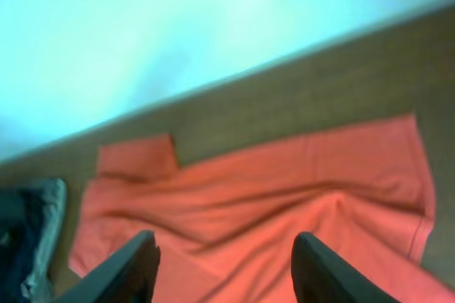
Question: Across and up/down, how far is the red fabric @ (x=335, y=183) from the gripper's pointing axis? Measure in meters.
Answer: The in-plane displacement from the gripper axis to the red fabric @ (x=335, y=183) amounts to 0.175 m right and 0.193 m down.

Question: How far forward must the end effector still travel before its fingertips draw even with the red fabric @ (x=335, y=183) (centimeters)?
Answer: Close to 32.8 cm.

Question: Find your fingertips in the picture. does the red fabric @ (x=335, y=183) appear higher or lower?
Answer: In the picture, the red fabric @ (x=335, y=183) appears higher than the fingertips.

